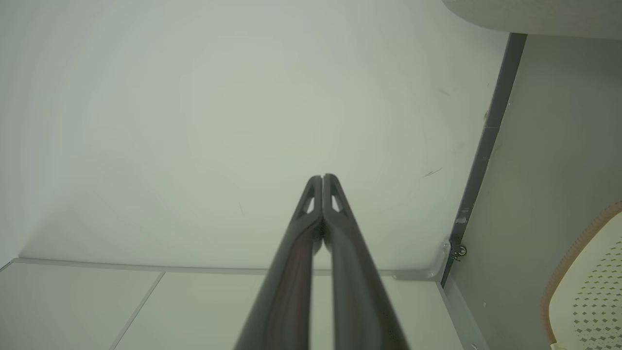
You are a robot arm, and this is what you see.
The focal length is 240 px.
Quick one: depth of pixel x=534, y=63?
Roughly 0.568 meters.
Quick one: depth of pixel x=531, y=236?
Roughly 0.597 meters.
Quick one: depth of pixel x=80, y=130?
Roughly 0.734 meters.
